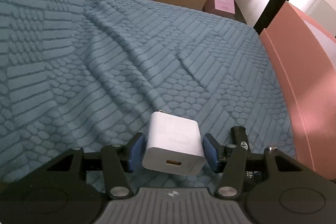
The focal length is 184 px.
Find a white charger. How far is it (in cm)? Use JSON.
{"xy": [174, 145], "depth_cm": 13.3}
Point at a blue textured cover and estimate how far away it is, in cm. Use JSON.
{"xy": [130, 58], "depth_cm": 24.8}
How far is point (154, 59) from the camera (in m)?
0.260
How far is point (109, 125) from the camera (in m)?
0.191
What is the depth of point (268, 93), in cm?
28.4
